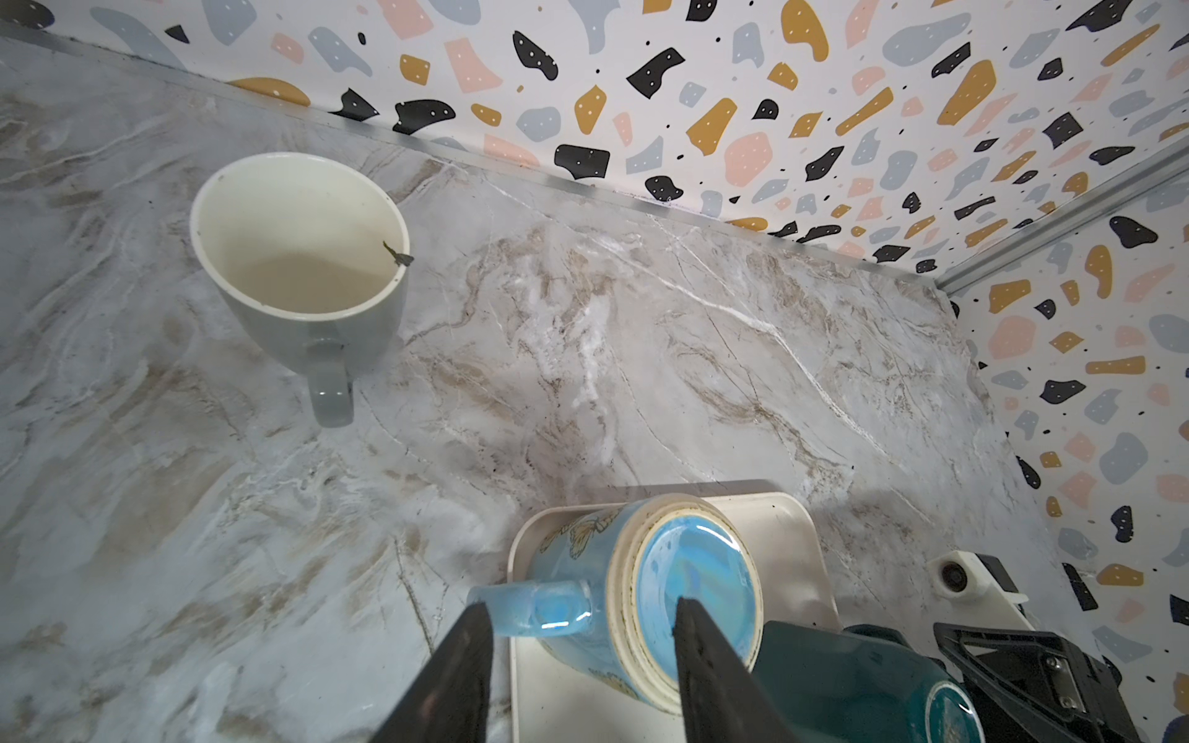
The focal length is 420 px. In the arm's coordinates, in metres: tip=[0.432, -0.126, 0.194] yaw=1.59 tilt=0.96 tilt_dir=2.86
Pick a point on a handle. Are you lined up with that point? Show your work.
Handle: at (534, 610)
Going straight down, the gripper lands at: (460, 613)
Gap right in the image ≈ 0.015 m
Gap up in the image ≈ 0.003 m
Image right, in the arm's axes = (cos(yaw), sin(yaw)) = (cos(1.59), sin(1.59)) = (-0.019, 1.000)
Image up, in the arm's axes = (-sin(yaw), cos(yaw)) = (-1.000, -0.019)
Move = gap right × image right + gap up × image up = 0.015 × (-0.019, 1.000) + 0.003 × (-1.000, -0.019) = (-0.003, 0.015) m
New position = tip + move = (0.432, -0.126) + (-0.003, 0.015) = (0.429, -0.111) m
Length of the move = √((-0.003)² + 0.015²) = 0.015 m
Lined up (within 0.02 m)? 0.015 < 0.02, so yes
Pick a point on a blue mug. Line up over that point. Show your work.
Blue mug: at (613, 568)
Going straight down, the gripper lands at: (460, 613)
Gap right in the image ≈ 0.043 m
Gap up in the image ≈ 0.017 m
Image right, in the arm's axes = (cos(yaw), sin(yaw)) = (cos(1.59), sin(1.59)) = (-0.019, 1.000)
Image up, in the arm's axes = (-sin(yaw), cos(yaw)) = (-1.000, -0.019)
Move = gap right × image right + gap up × image up = 0.043 × (-0.019, 1.000) + 0.017 × (-1.000, -0.019) = (-0.018, 0.043) m
New position = tip + move = (0.432, -0.126) + (-0.018, 0.043) = (0.414, -0.083) m
Length of the move = √((-0.018)² + 0.043²) = 0.047 m
Lined up before the move (within 0.02 m)? 0.047 ≥ 0.02, so no
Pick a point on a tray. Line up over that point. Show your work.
Tray: at (567, 708)
Going straight down, the gripper lands at: (460, 613)
Gap right in the image ≈ 0.068 m
Gap up in the image ≈ -0.048 m
Image right, in the arm's axes = (cos(yaw), sin(yaw)) = (cos(1.59), sin(1.59)) = (-0.019, 1.000)
Image up, in the arm's axes = (-sin(yaw), cos(yaw)) = (-1.000, -0.019)
Move = gap right × image right + gap up × image up = 0.068 × (-0.019, 1.000) + (-0.048) × (-1.000, -0.019) = (0.047, 0.069) m
New position = tip + move = (0.432, -0.126) + (0.047, 0.069) = (0.479, -0.057) m
Length of the move = √(0.047² + 0.069²) = 0.083 m
Lined up before the move (within 0.02 m)? 0.083 ≥ 0.02, so no
